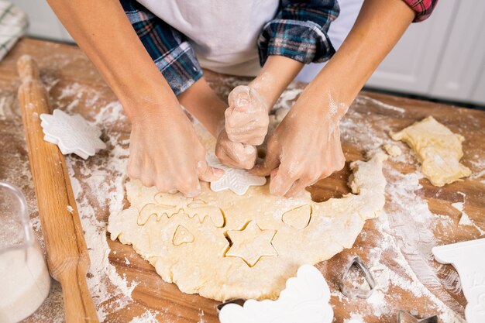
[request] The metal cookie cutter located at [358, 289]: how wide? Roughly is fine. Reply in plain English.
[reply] Side to side, the width of the metal cookie cutter located at [358, 289] is about 4 cm.
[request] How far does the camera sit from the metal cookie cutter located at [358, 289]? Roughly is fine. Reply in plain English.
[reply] From the look of it, the metal cookie cutter located at [358, 289] is 66 cm from the camera.
